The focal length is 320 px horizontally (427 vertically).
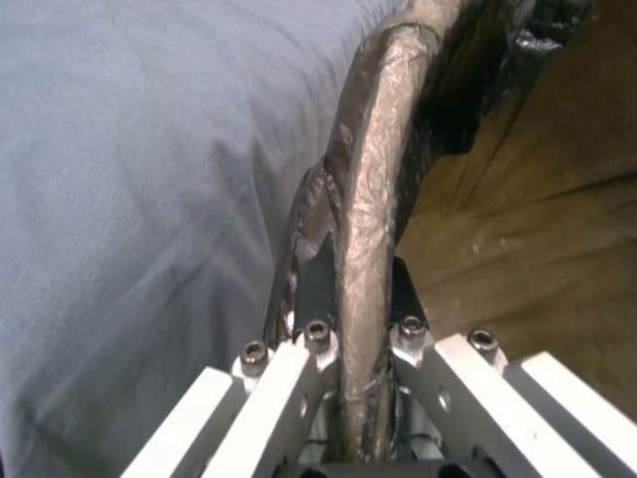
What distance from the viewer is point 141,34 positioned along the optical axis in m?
0.201

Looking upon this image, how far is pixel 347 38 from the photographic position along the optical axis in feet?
0.876

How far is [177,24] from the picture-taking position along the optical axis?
0.717 feet

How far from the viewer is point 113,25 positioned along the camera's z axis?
0.202m

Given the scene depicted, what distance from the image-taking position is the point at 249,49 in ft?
0.718

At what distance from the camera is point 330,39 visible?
10.03 inches

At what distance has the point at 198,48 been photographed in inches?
8.07

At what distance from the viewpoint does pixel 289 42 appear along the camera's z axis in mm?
236
